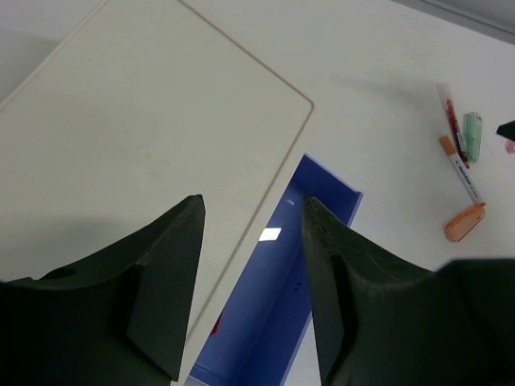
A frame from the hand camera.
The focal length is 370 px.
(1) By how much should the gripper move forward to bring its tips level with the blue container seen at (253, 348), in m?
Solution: 0.013 m
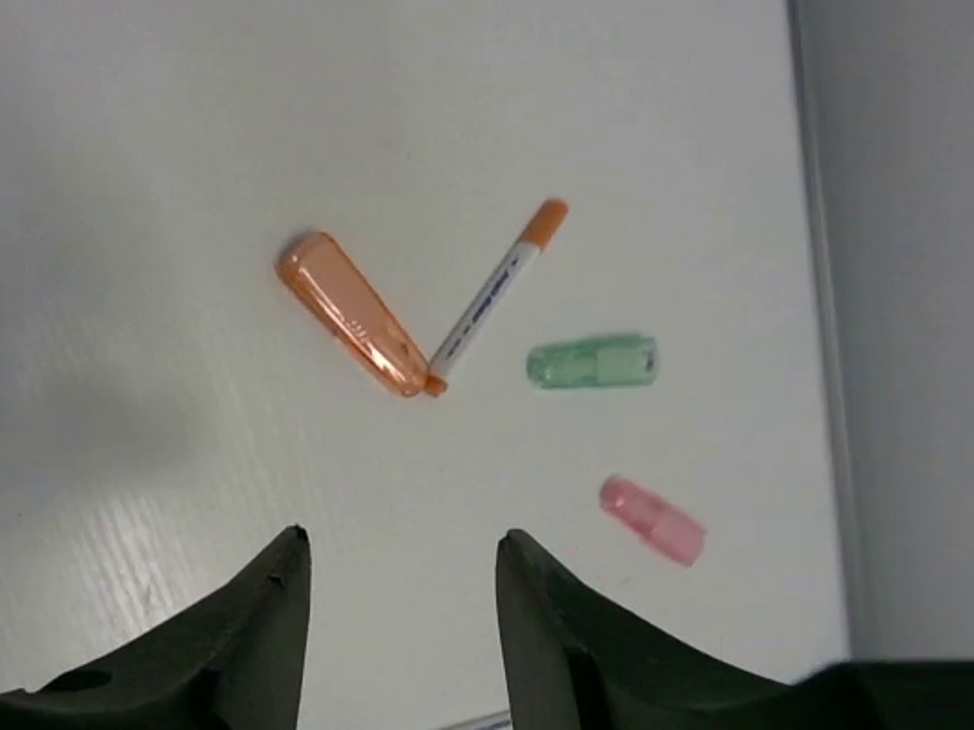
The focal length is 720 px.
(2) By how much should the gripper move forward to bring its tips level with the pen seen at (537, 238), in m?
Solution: 0.233 m
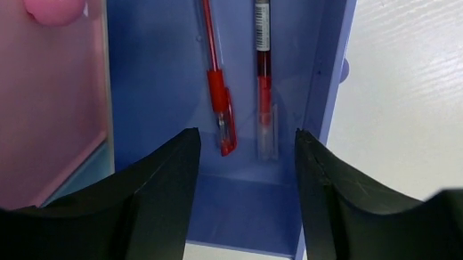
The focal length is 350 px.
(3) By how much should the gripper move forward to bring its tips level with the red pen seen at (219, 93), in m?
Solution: 0.073 m
